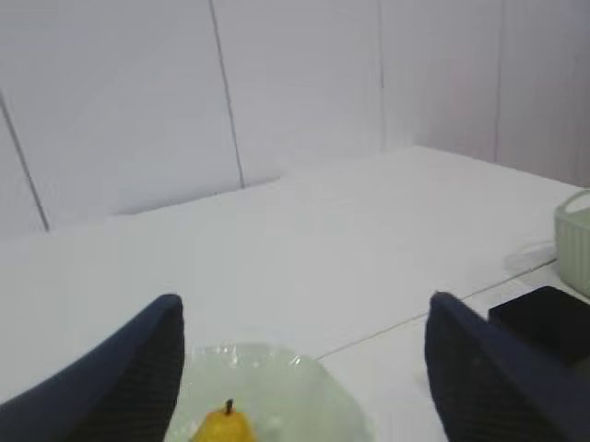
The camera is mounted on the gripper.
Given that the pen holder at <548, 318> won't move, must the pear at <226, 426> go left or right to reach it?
right
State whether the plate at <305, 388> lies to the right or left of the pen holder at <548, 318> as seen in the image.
left
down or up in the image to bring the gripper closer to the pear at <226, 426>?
down
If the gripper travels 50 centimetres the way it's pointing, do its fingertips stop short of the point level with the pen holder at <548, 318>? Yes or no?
no
